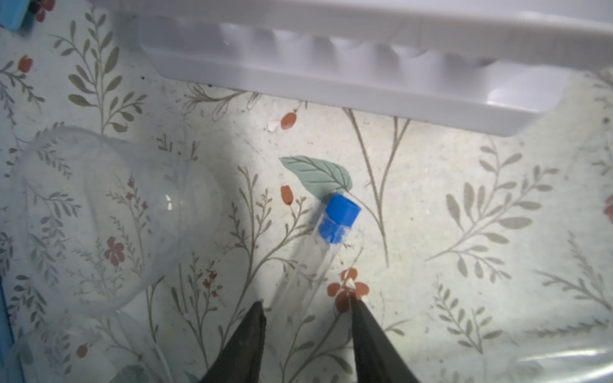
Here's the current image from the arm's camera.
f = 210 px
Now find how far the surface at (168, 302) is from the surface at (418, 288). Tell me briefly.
The Euclidean distance from the surface at (418, 288) to the surface at (168, 302) measures 12.4 centimeters.
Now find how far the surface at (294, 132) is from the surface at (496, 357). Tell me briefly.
The Euclidean distance from the surface at (496, 357) to the surface at (294, 132) measures 12.2 centimeters.
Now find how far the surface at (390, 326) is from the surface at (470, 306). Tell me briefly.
The Euclidean distance from the surface at (470, 306) to the surface at (390, 326) measures 3.3 centimeters.
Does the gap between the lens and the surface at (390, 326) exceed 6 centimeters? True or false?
True.
